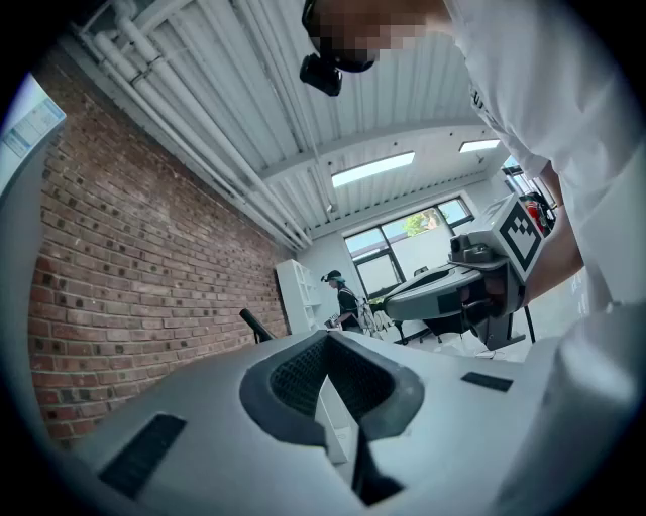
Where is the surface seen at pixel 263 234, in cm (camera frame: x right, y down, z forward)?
(-93.0, -32.6, 225.7)

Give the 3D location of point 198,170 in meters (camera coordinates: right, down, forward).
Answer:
(-1.211, -0.818, 1.107)

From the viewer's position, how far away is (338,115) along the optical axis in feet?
4.414

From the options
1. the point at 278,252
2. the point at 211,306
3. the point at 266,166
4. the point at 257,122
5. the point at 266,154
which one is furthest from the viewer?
the point at 278,252

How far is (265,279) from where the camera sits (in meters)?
1.819

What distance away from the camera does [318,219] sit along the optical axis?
334.6 centimetres

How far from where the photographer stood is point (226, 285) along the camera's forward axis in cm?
113.2

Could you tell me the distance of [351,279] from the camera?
3180 mm

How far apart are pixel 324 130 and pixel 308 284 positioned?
2.179 meters

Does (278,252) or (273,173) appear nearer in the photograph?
(273,173)

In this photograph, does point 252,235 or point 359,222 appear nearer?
point 252,235

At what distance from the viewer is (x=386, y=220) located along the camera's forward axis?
3.587m

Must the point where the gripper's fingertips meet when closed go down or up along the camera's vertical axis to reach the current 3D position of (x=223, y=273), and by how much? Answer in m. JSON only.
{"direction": "down", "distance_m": 0.103}

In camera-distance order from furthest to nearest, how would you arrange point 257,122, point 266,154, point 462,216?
point 462,216 → point 266,154 → point 257,122

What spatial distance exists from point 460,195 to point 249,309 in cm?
551.6

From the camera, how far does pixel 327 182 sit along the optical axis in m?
2.313

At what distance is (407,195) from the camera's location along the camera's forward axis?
10.925 ft

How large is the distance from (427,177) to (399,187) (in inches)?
30.43

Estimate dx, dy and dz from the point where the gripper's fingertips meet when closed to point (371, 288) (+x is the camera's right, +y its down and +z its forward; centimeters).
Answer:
(109.5, 71.9, 325.2)

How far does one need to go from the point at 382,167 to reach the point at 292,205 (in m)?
1.577

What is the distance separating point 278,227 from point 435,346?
315.3 cm

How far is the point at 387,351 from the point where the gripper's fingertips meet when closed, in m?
0.050

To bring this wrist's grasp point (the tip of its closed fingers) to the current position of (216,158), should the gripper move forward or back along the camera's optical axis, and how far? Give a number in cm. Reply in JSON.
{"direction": "forward", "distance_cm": 90.2}

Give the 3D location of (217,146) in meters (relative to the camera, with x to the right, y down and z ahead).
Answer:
(-0.920, -0.943, 0.988)

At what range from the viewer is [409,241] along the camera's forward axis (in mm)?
3460

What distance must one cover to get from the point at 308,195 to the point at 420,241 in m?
2.885
